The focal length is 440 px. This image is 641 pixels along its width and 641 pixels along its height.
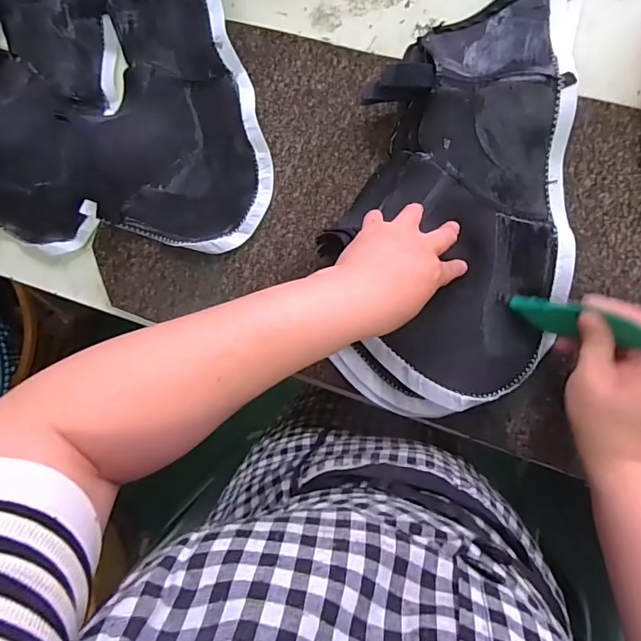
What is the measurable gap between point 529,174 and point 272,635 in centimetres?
38.6

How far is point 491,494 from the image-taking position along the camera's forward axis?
403mm

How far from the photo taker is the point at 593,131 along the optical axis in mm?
387

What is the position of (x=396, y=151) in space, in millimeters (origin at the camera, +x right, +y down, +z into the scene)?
(75, -171, 413)

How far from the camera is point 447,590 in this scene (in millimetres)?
232

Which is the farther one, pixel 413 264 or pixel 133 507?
pixel 133 507

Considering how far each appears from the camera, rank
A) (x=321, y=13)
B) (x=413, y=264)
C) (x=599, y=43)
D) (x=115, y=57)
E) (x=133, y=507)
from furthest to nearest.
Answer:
1. (x=133, y=507)
2. (x=115, y=57)
3. (x=321, y=13)
4. (x=599, y=43)
5. (x=413, y=264)

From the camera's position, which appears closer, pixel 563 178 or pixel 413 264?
pixel 413 264

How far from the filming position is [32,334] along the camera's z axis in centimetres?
113.7

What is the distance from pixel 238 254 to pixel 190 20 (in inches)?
10.32

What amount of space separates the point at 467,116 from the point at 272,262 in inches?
9.48

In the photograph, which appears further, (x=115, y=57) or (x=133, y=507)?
(x=133, y=507)

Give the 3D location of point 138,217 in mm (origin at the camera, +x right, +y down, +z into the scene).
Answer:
(-197, -117, 475)

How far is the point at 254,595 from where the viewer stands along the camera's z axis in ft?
0.65

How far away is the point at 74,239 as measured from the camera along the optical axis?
0.52m

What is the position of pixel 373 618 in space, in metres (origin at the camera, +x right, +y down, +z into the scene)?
(0.023, 0.124, 0.214)

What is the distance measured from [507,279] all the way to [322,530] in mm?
276

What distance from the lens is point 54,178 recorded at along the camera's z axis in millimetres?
515

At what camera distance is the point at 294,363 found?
30.2cm

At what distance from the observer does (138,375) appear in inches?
10.52

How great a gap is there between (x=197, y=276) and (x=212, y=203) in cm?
8.0

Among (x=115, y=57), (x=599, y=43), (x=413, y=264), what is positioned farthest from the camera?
(x=115, y=57)

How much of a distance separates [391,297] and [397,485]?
0.14 metres
